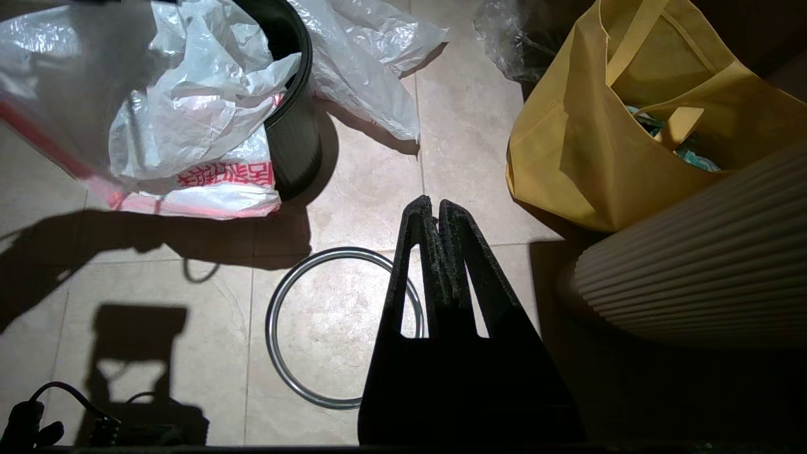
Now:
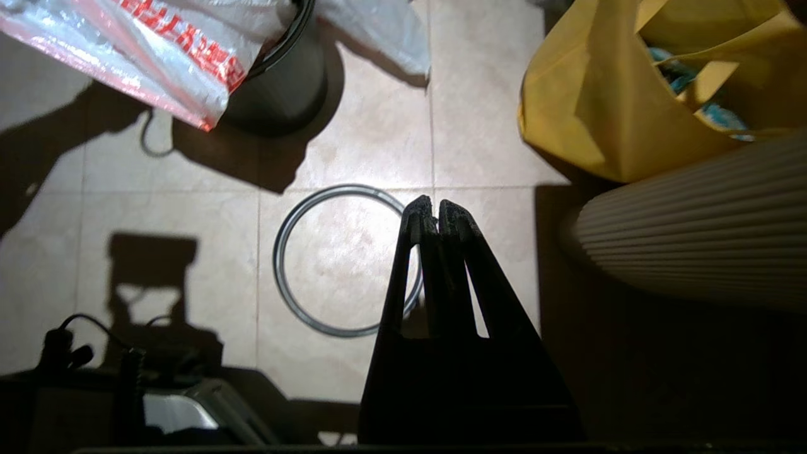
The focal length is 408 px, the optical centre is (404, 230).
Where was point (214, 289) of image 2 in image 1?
[202, 360]
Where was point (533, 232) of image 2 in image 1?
[531, 288]
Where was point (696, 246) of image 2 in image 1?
[697, 279]
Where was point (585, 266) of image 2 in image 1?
[588, 320]
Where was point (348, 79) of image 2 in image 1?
[342, 149]
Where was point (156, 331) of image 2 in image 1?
[136, 409]
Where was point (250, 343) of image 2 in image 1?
[238, 420]
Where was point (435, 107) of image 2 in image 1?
[426, 171]
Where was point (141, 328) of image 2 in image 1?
[120, 406]
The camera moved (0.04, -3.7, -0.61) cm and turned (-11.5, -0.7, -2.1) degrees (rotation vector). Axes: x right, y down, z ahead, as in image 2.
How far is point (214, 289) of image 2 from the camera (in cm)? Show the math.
Match in image 1: (202, 360)
Lens distortion: small
Corrected for the turn = (202, 360) rotated by (11.5, 0.7, 2.1) degrees = (213, 267)
Shift in y = 267 - 289 = -22 px
Pixels from centre = 267 - 230 = 37 px
Depth = (focal length * move down - pixels from centre * move ahead) / shift = (408 * (-3.7) - 37 * (-0.61)) / (-22) = (-1509.6 - (-22.57)) / (-22) = -1487.03 / (-22) = 67.6 cm
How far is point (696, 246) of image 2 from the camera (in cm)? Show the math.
Match in image 1: (697, 279)
Lens distortion: small
Corrected for the turn = (697, 279) rotated by (11.5, 0.7, 2.1) degrees = (702, 208)
Shift in y = 208 - 246 = -38 px
Pixels from centre = 208 - 230 = -22 px
Depth = (focal length * move down - pixels from centre * move ahead) / shift = (408 * (-3.7) - (-22) * (-0.61)) / (-38) = (-1509.6 - 13.42) / (-38) = -1523.02 / (-38) = 40.1 cm
